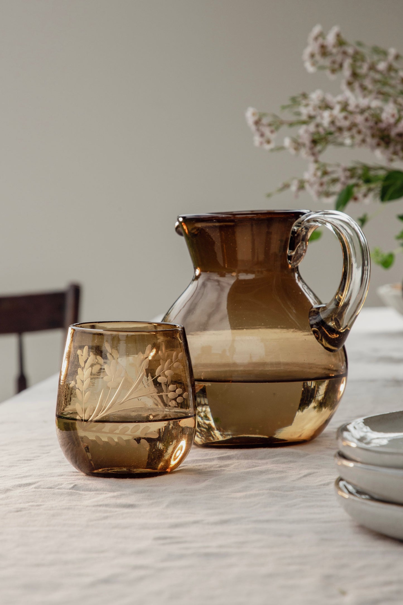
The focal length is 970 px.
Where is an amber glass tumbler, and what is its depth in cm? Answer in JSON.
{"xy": [126, 398], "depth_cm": 69.6}
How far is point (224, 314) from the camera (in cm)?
79.0
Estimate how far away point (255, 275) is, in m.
0.803
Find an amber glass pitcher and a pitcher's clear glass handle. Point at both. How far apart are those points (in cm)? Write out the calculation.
Amber glass pitcher: at (266, 324), depth ~ 78.0 cm
Pitcher's clear glass handle: at (352, 274), depth ~ 76.2 cm
Difference across the image ~ 7.7 cm
Depth difference = 78.0 - 76.2 = 1.8 cm
Distance = sqrt(difference across the image**2 + depth difference**2) = sqrt(7.7**2 + 1.8**2) = 7.9 cm
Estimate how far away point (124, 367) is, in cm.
69.6
